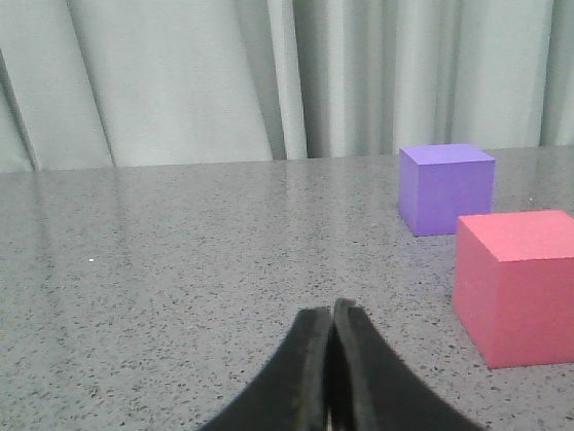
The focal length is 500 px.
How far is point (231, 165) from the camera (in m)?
0.632
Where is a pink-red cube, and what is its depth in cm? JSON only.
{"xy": [538, 278], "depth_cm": 23.2}
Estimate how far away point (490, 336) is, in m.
0.246
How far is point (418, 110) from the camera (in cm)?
64.9
